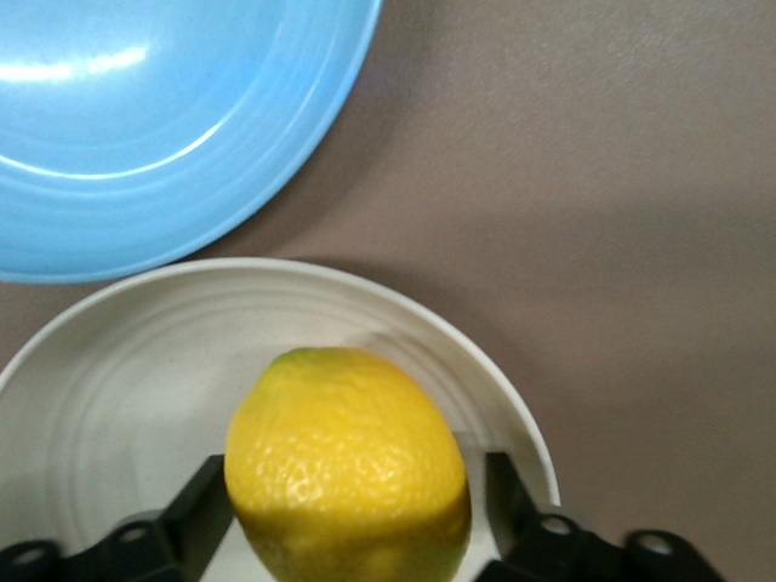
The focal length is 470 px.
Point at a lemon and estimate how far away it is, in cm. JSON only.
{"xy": [348, 488], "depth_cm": 11.1}
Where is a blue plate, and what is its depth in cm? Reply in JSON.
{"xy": [158, 120], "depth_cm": 14.1}
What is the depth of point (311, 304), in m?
0.146
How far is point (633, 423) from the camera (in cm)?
16.2
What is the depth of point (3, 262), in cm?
13.2
